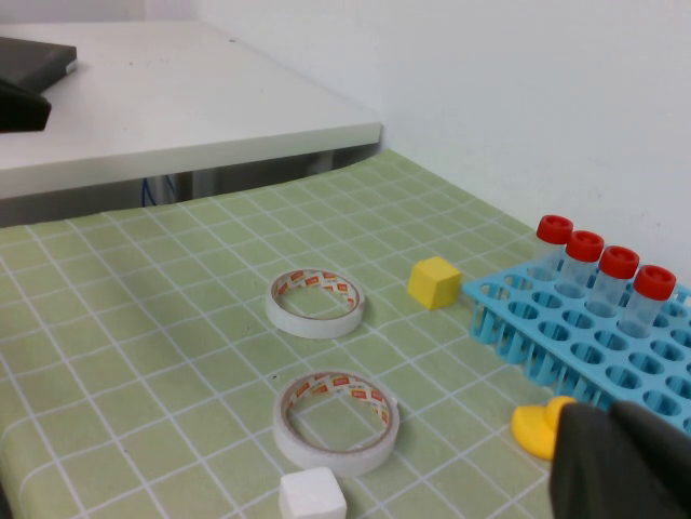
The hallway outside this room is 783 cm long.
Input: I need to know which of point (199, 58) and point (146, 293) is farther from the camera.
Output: Point (199, 58) is farther.
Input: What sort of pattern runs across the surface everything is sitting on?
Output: It has a grid of pale lines forming squares.
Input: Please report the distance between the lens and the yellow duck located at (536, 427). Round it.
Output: Roughly 50 centimetres from the viewpoint.
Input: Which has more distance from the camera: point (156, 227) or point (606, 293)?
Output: point (156, 227)
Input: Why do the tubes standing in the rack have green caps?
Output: The caps on the tubes are actually red, not green.
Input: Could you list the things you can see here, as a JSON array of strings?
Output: ["green mat with grid lines", "two rolls of tape", "yellow block", "white block", "yellow duck", "blue rack with holes", "four clear tubes with red caps", "white table", "white wall"]
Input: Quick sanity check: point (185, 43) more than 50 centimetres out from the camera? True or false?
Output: true
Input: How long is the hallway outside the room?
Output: The hallway is 783 cm long.
